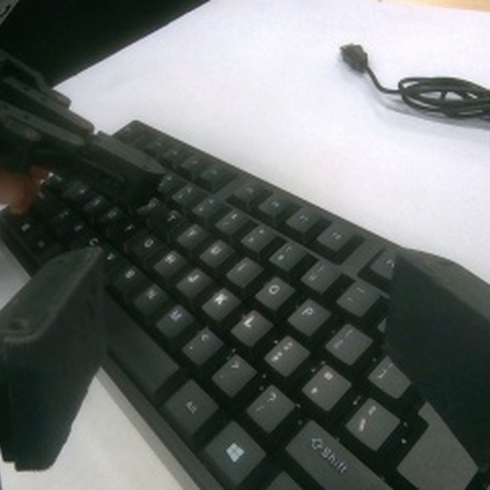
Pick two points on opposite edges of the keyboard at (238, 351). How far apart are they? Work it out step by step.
True span ≈ 12.7 cm
Edges: (149, 423), (381, 238)
Span in the image = sqrt((381 - 149)^2 + (423 - 238)^2) = 297 px
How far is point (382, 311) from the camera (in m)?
0.175
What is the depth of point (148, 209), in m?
0.250
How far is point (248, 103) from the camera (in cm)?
34.9
